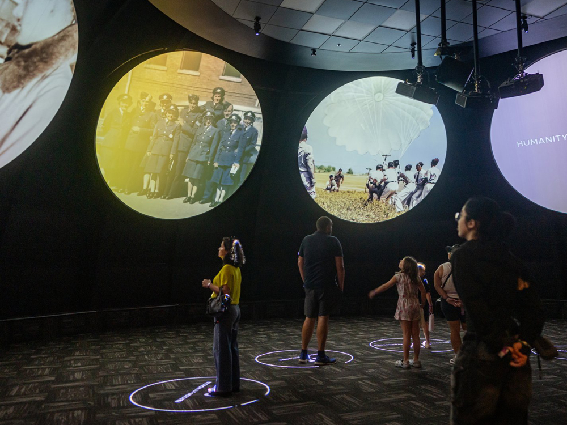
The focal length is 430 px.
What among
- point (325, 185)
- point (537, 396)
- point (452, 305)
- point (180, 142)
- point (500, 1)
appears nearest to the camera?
point (537, 396)

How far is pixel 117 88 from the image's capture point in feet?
17.8

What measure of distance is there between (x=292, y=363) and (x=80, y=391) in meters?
1.86

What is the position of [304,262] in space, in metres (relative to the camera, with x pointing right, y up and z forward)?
(0.22, -0.51, 4.32)

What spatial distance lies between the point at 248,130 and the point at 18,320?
3.97 meters

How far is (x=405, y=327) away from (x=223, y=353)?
1801 millimetres

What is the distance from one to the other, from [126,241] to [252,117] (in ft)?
8.79

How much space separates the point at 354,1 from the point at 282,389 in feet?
14.2

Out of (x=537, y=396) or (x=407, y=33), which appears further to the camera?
(x=407, y=33)

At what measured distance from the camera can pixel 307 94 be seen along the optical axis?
7.07m

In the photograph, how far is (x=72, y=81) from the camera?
4.97m

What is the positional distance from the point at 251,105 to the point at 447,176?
3.66m

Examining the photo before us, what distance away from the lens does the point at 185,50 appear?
19.1 ft

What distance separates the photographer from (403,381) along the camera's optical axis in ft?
11.5

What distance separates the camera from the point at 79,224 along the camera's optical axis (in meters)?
5.60

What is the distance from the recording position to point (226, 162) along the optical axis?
21.5ft

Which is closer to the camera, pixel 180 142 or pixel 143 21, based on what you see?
pixel 143 21

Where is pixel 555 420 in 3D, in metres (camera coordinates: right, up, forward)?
(1.66, -1.28, 2.61)

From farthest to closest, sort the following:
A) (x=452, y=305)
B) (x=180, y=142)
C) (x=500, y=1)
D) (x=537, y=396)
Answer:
(x=180, y=142)
(x=500, y=1)
(x=452, y=305)
(x=537, y=396)

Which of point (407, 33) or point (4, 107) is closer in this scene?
point (4, 107)

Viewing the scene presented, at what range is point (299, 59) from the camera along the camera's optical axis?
6.59 m

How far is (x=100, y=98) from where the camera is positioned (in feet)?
17.4

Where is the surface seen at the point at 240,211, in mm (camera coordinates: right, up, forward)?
(-716, 14, 7035)
